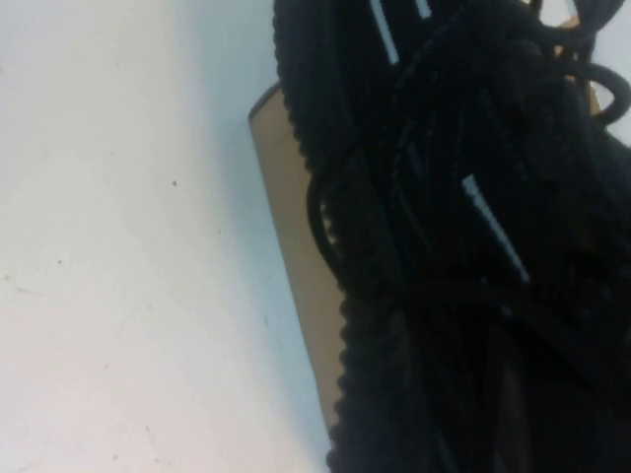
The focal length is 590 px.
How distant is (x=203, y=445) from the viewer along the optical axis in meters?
0.396

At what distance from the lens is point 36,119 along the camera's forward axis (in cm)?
39.6

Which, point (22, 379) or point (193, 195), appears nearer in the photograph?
point (22, 379)

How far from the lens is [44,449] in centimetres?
34.9

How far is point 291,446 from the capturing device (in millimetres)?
426

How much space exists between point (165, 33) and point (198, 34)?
1.10 inches

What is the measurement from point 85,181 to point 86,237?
0.039 meters

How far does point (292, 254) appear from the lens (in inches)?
17.58

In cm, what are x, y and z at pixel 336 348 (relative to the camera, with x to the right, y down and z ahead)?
(2.1, 7.4, 41.4)

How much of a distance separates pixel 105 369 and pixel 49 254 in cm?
8.1

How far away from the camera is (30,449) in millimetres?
346

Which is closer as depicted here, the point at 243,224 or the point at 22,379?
the point at 22,379

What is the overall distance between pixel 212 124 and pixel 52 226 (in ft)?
0.472

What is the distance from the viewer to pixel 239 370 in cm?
42.1

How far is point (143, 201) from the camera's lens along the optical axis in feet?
1.371

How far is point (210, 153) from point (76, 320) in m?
0.158

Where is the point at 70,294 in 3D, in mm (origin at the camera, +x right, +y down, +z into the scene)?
(-150, 32, 378)

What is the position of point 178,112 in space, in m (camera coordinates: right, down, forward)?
(-0.097, -0.099, 0.450)

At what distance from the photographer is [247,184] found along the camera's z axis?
46.3 centimetres

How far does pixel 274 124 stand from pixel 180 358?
18.0 centimetres
